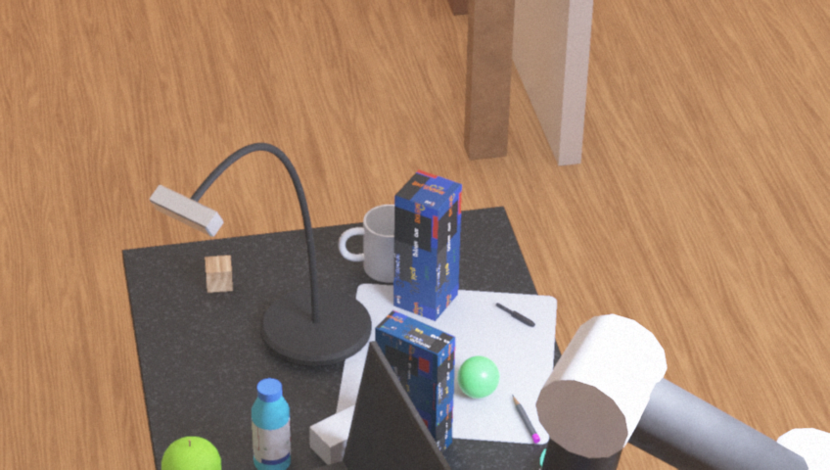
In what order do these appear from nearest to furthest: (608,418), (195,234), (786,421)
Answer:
(608,418) < (786,421) < (195,234)

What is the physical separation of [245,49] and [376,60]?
0.311 m

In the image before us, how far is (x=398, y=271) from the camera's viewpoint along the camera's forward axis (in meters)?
2.949

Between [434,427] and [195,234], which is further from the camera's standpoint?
[195,234]

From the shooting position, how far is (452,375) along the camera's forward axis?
2.703m

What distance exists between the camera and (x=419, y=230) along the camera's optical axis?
2885 millimetres

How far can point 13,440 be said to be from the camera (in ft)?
13.111

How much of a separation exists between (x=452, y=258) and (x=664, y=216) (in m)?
1.678

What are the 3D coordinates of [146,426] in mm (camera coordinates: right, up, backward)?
(-505, -360, -4030)

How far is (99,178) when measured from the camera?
463.5 cm

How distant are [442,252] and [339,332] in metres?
0.179

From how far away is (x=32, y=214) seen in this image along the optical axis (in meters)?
4.532

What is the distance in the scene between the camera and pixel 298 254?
3.082 metres

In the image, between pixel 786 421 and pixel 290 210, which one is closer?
pixel 786 421

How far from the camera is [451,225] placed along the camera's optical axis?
2907 millimetres

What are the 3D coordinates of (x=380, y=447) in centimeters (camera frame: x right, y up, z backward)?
(-4.3, -26.0, -262.3)

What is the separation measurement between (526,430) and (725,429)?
18.36 inches
